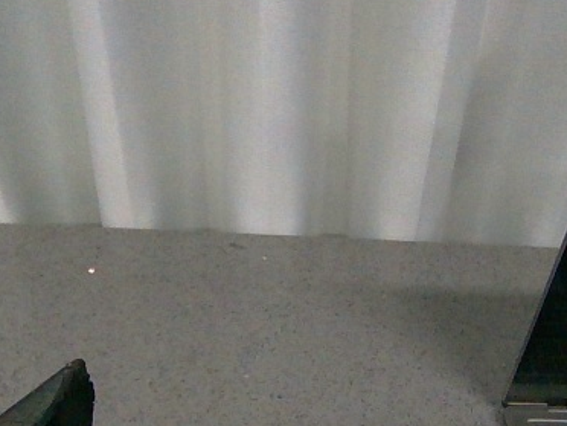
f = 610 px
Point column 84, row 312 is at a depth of 512 millimeters.
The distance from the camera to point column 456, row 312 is 530 millimeters.
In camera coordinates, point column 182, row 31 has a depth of 560 millimeters.
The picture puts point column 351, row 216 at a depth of 646 millimeters.
